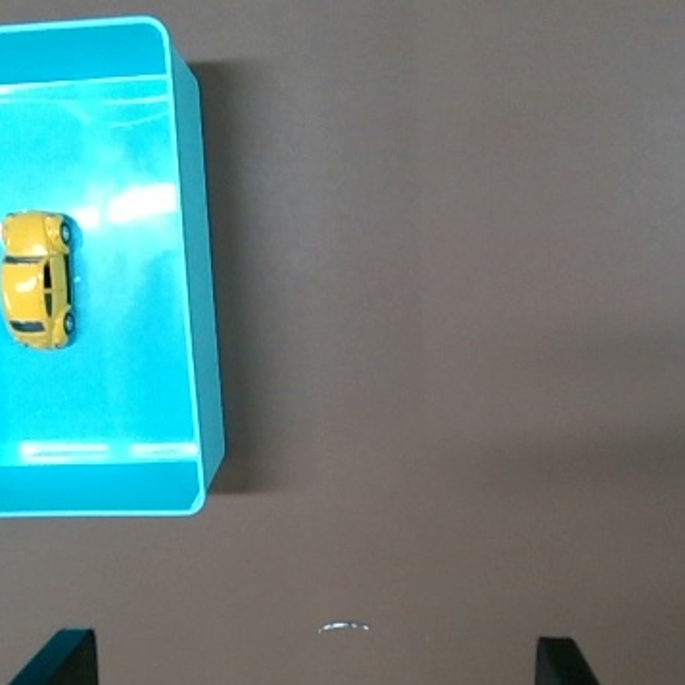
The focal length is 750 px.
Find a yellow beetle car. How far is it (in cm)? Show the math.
Position in the image: (37, 275)
Edges: (37, 212), (37, 348)
Size in pixels = 348 - 212 = 136 px
Actual size ≈ 10.3 cm
Distance = focal length × actual size / size in pixels = 750 × 10.3 / 136 = 56.8 cm
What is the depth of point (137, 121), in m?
0.562
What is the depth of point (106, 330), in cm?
59.4
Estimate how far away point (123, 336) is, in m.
0.594
